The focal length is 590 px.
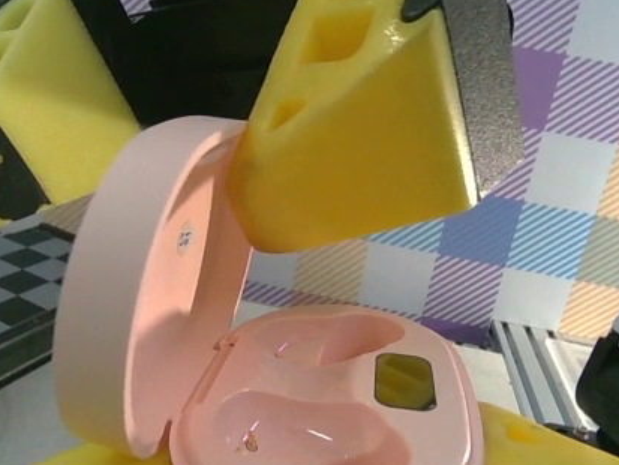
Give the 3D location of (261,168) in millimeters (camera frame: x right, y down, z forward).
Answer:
(-6, -9, 79)

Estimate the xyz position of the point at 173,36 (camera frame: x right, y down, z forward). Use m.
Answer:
(-0.040, -0.057, 0.171)

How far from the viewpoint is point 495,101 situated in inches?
3.78

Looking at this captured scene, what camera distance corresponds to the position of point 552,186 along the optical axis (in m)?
0.702

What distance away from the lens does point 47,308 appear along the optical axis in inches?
21.66

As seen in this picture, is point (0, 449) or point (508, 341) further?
point (508, 341)

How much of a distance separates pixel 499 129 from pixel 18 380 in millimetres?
523

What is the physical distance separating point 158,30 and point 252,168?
4.36 inches

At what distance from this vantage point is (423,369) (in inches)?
3.53

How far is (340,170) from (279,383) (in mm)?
32

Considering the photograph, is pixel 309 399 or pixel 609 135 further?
pixel 609 135

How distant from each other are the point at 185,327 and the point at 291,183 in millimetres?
25

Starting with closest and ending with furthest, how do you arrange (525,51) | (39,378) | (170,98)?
(170,98) → (39,378) → (525,51)

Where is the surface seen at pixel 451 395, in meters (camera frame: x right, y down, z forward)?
(0.021, 0.024, 0.085)

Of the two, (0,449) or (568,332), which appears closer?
(0,449)

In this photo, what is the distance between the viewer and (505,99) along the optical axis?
0.333 feet

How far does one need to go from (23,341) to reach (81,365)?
49.6 centimetres

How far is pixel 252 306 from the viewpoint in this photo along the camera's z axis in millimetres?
700

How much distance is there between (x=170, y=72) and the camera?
17.9 cm

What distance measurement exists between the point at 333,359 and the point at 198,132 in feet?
0.149

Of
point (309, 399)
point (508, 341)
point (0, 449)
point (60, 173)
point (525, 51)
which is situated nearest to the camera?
point (309, 399)

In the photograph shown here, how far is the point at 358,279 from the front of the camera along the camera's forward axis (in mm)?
772

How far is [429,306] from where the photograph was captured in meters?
0.771
